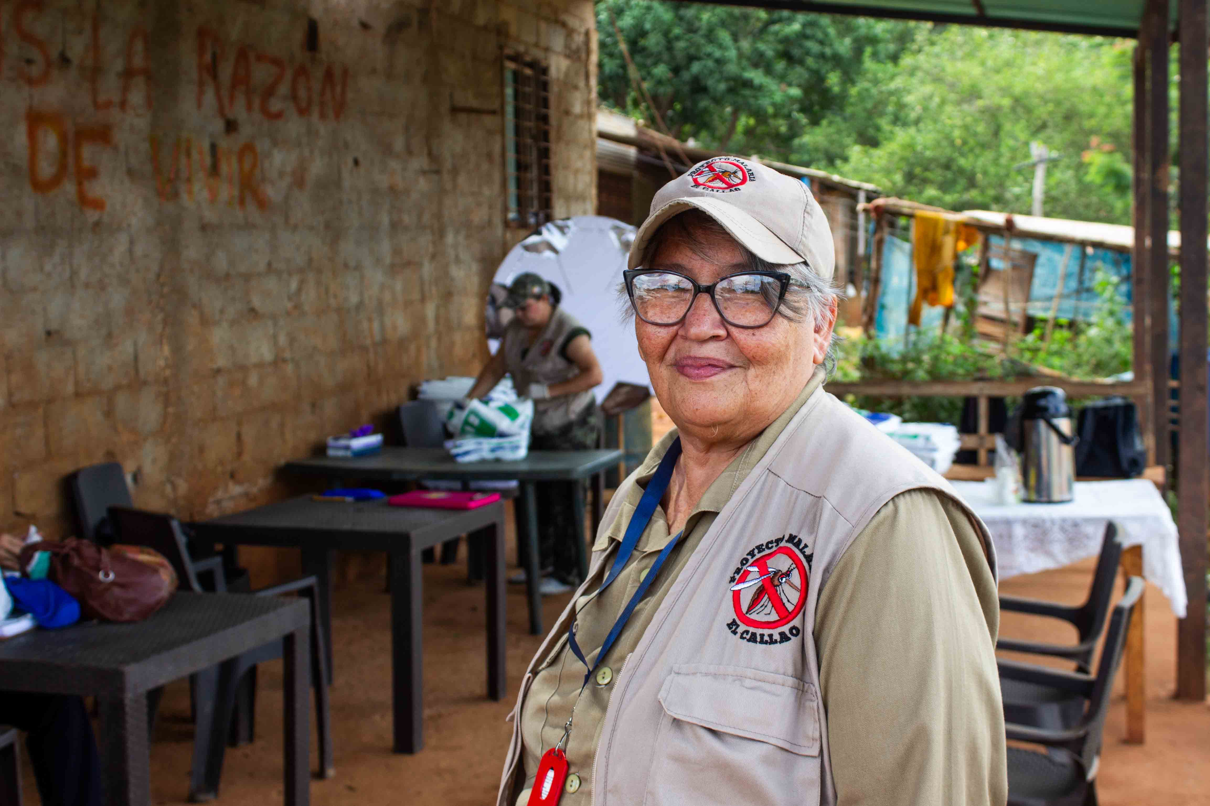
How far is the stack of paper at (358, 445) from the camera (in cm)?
566.8
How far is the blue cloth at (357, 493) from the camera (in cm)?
466.0
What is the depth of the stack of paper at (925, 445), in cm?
439.8
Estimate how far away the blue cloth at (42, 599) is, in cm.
287.3
